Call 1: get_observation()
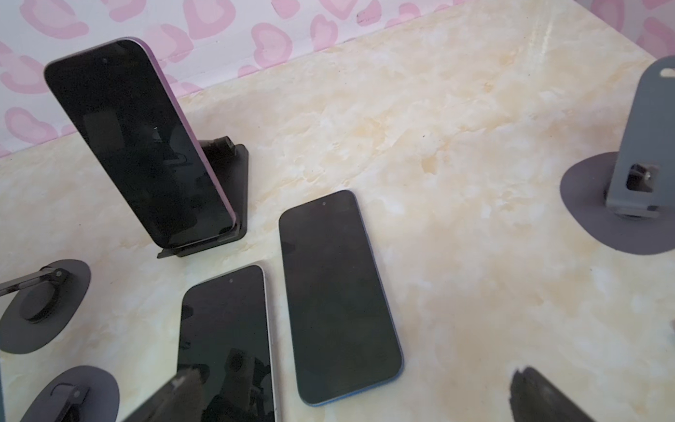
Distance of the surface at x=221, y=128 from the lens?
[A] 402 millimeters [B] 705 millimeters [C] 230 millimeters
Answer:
[A]
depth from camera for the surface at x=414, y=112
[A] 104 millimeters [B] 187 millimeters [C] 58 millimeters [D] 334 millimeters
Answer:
[D]
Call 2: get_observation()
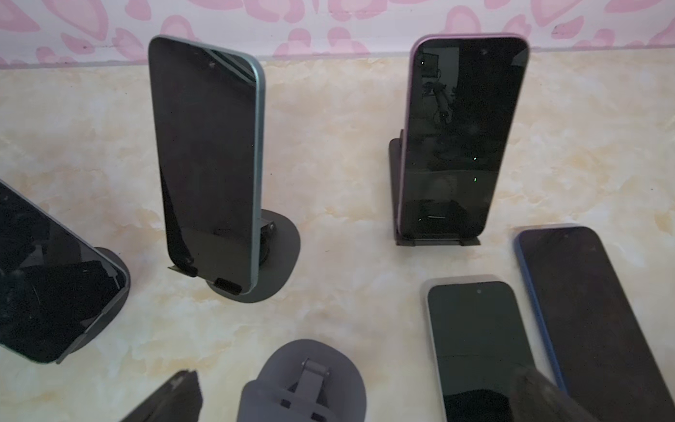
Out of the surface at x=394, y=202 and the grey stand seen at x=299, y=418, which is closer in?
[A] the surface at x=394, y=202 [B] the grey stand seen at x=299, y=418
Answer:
[B]
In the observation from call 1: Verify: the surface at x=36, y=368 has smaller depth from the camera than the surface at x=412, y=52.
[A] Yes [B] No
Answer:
[A]
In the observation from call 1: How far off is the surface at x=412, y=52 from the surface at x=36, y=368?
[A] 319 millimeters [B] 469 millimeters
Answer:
[B]
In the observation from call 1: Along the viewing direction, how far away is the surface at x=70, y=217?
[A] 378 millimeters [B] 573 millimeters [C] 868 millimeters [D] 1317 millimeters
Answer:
[A]
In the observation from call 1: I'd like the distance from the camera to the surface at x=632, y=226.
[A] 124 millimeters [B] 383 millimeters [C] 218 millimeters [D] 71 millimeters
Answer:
[C]
